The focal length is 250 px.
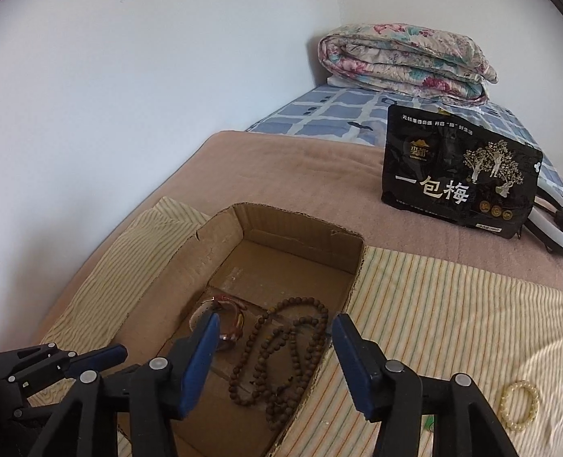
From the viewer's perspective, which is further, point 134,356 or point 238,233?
point 238,233

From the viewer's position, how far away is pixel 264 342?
0.725 feet

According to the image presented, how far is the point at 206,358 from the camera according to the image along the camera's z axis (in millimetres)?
91

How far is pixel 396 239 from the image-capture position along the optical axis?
30.1 cm

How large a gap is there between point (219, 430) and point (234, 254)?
20.7 cm

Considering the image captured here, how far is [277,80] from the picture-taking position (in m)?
0.755

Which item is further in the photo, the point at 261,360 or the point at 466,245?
the point at 466,245

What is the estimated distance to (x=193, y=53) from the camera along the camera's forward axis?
1.480 feet

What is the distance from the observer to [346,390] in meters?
0.181

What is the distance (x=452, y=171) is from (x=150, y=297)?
0.390m

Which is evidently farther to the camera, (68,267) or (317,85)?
(317,85)

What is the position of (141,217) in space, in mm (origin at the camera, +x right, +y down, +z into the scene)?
(-253, -25, 403)

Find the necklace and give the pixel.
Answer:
[283, 354]

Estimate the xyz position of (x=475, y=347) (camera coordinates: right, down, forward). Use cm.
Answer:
(20.3, 11.5, 17.7)

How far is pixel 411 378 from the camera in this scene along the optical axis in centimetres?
6.3

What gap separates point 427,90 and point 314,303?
997 mm

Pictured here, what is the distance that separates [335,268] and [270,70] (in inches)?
28.66

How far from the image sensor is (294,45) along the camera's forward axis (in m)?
0.776

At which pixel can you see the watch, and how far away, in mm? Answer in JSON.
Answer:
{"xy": [226, 314], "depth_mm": 244}
